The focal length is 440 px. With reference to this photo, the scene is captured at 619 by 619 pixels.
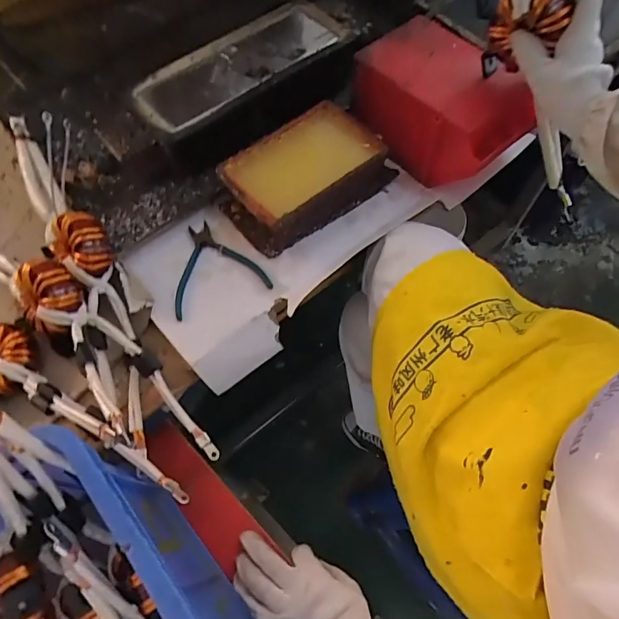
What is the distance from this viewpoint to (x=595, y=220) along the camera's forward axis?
5.282 feet

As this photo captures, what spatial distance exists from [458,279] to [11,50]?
3.067ft

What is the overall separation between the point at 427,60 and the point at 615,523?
612 millimetres

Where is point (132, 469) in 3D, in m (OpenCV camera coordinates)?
(-0.207, 0.187, 0.516)

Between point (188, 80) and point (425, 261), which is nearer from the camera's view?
point (425, 261)

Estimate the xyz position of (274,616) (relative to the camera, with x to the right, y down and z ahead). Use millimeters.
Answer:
(-36, 322, 464)

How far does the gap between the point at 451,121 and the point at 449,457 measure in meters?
0.392

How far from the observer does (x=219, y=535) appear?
523 mm

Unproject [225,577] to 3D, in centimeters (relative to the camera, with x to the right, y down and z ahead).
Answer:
(-9.4, 30.1, 49.6)

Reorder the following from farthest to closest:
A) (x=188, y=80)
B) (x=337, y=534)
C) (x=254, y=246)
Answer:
(x=337, y=534) → (x=188, y=80) → (x=254, y=246)

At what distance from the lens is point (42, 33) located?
857 millimetres

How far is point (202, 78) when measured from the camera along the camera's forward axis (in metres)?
0.685

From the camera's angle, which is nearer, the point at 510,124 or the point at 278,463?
the point at 510,124

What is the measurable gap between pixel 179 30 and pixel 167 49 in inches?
3.11

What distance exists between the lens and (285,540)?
3.050ft

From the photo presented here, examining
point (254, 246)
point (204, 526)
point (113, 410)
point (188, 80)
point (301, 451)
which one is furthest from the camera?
point (301, 451)

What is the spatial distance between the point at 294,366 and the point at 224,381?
0.866 meters

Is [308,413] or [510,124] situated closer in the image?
[510,124]

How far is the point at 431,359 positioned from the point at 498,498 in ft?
0.481

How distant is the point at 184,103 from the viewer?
27.94 inches

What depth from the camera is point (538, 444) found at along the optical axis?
1.276 ft

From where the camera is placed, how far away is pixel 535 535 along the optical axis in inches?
14.52

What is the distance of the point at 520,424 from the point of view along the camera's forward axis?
40.5cm
